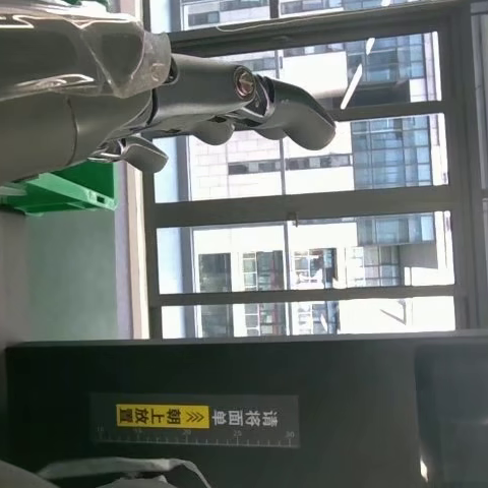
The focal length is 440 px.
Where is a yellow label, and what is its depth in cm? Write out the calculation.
Pixel: (203, 418)
Edges: (117, 414), (210, 417)
Size in the image = √((210 − 117)² + (417 − 414)²) = 93 px
Real size ≈ 8.5 cm
Distance = focal length × real size ÷ size in the image = 440 × 8.5 ÷ 93 = 40.2 cm
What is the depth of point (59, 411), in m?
0.401
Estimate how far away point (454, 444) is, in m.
0.337
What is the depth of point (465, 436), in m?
0.336
